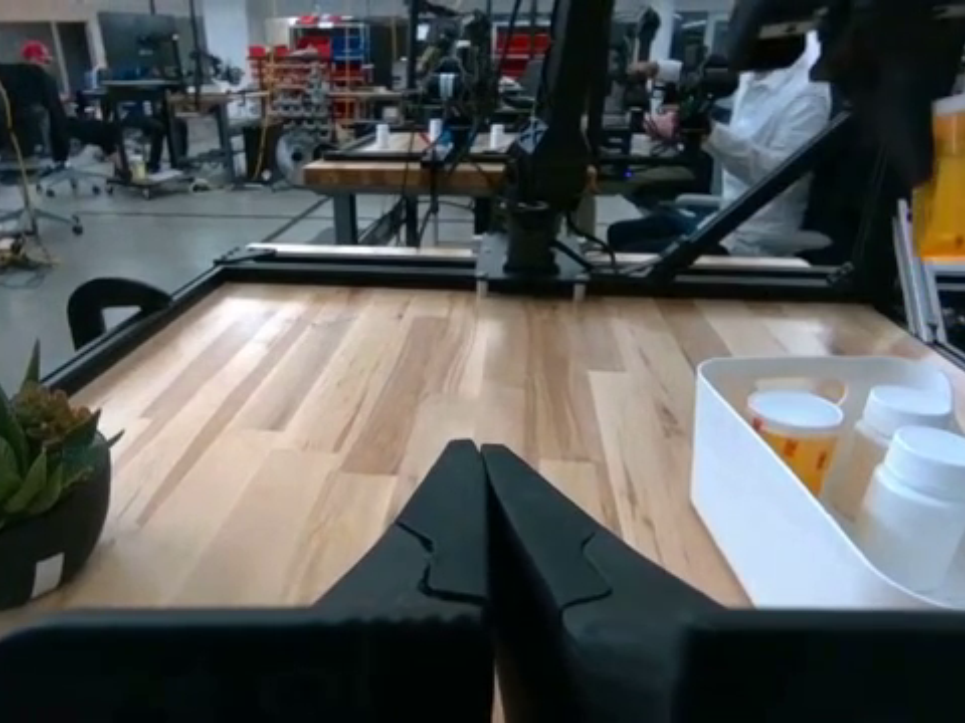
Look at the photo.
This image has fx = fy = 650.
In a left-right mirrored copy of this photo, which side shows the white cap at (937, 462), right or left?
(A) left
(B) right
(A) left

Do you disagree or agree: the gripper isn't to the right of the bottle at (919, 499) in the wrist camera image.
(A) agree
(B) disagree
(A) agree

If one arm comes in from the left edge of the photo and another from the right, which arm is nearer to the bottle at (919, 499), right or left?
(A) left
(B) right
(B) right

